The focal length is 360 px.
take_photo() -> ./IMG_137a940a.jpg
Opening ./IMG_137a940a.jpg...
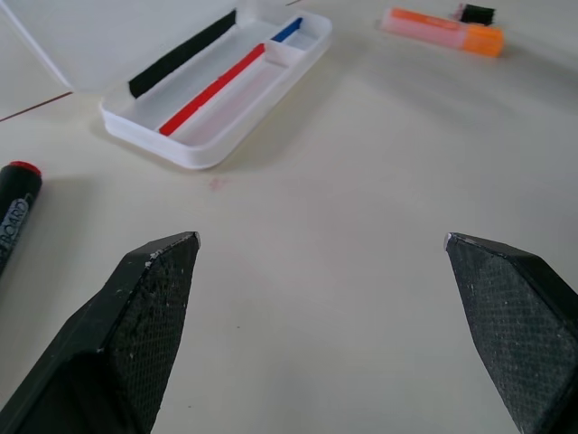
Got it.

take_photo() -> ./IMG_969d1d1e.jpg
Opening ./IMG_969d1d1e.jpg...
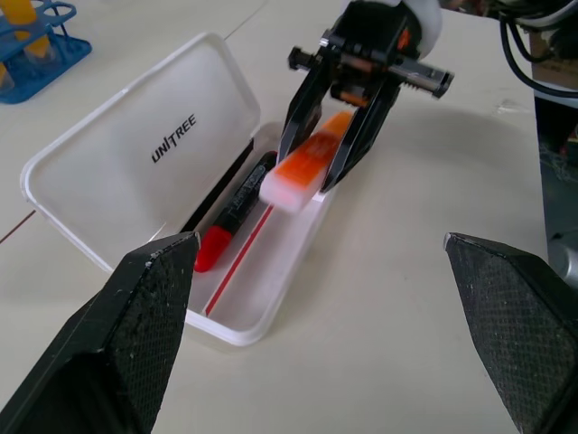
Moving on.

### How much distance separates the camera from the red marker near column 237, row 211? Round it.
27 centimeters

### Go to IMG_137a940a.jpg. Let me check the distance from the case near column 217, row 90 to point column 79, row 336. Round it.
23 centimeters

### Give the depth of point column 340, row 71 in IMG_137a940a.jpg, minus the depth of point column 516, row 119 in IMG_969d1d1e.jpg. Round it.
-10 centimeters

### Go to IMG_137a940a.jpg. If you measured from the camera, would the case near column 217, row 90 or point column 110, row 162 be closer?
Point column 110, row 162

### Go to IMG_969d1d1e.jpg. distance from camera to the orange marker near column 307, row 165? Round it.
20 centimeters

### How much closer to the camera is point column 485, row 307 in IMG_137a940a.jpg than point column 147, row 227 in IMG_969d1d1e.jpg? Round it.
16 centimeters

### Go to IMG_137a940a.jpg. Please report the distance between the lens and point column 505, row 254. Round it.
8 centimeters

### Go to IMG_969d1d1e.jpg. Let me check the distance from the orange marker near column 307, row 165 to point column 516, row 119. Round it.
33 centimeters

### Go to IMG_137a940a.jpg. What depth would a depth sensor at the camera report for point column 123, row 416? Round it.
6 centimeters

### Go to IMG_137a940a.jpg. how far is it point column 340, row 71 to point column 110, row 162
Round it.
20 centimeters

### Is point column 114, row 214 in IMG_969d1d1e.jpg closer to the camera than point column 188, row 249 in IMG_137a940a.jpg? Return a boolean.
False

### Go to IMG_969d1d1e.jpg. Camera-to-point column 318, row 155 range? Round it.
21 centimeters

